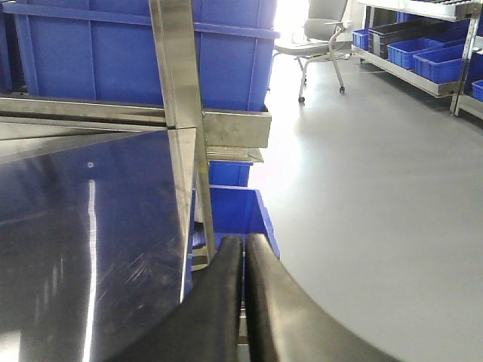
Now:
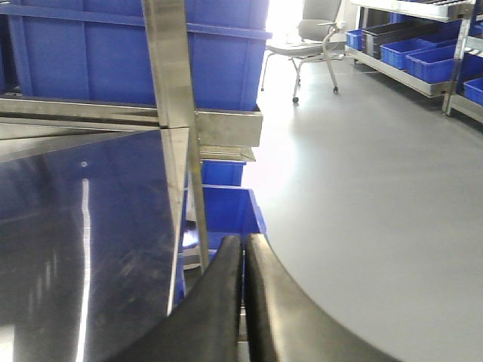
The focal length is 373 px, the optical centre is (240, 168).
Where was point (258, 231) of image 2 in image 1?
[264, 231]
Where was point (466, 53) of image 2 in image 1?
[474, 52]
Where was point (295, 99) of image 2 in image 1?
[301, 98]
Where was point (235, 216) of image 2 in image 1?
[241, 217]
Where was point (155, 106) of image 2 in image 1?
[162, 106]
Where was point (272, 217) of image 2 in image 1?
[278, 217]
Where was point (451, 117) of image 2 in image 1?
[459, 117]
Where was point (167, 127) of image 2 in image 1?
[175, 127]
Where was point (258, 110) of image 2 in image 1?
[266, 110]
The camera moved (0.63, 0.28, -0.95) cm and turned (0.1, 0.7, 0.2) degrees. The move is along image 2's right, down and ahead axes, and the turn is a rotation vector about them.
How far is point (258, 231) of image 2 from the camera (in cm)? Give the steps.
Match in image 1: (264, 231)
Lens distortion: small
Corrected for the turn = (264, 231) rotated by (-0.1, -0.7, -0.2) degrees = (260, 232)
Shift in x = 260 - 258 = 2 px, too small to triangulate
Estimated depth ≈ 112.0 cm
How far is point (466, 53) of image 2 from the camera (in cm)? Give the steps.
Match in image 1: (474, 52)
Lens distortion: small
Corrected for the turn = (474, 52) rotated by (-0.1, -0.7, -0.2) degrees = (467, 53)
Shift in x = 467 - 466 = 1 px, too small to triangulate
Estimated depth ≈ 269.1 cm
